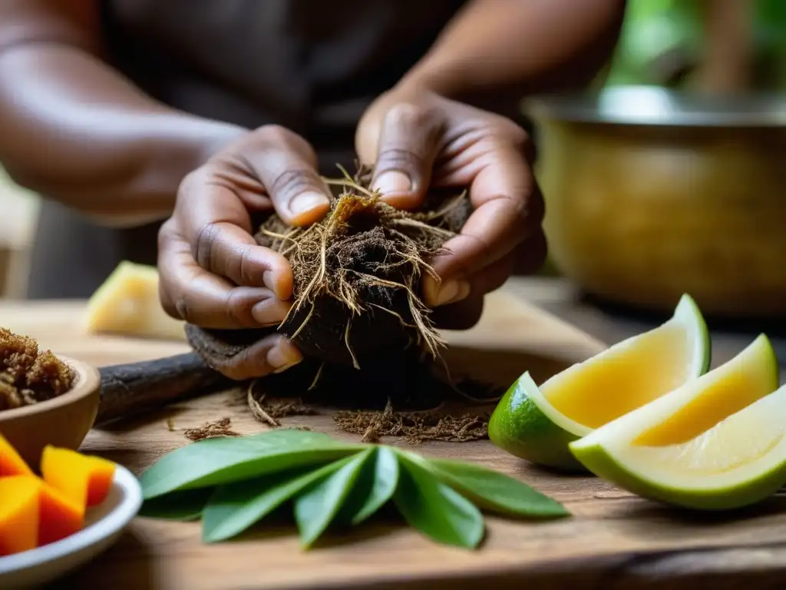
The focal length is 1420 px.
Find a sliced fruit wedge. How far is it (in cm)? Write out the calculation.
Location: (600, 389)
Edge pixels: (497, 445), (706, 331)
Span in pixels = sqrt((706 - 497)^2 + (445 - 331)^2) = 238 px
Physical span ≈ 10.2 cm
Depth = focal length * physical span / span in pixels = 1420 * 10.2 / 238 = 60.9 cm
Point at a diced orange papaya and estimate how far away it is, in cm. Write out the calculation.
Location: (77, 474)
Edge pixels: (41, 459), (109, 488)
Span in pixels = sqrt((109 - 41)^2 + (488 - 459)^2) = 74 px
Physical span ≈ 2.6 cm
Depth = focal length * physical span / span in pixels = 1420 * 2.6 / 74 = 49.9 cm
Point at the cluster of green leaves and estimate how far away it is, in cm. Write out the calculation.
Location: (328, 488)
Edge pixels: (143, 476), (564, 511)
Span in pixels = sqrt((564 - 143)^2 + (511 - 476)^2) = 422 px
Physical span ≈ 15.8 cm
Depth = focal length * physical span / span in pixels = 1420 * 15.8 / 422 = 53.2 cm
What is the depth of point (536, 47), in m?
0.86
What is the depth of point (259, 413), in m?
0.65
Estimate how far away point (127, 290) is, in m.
0.81
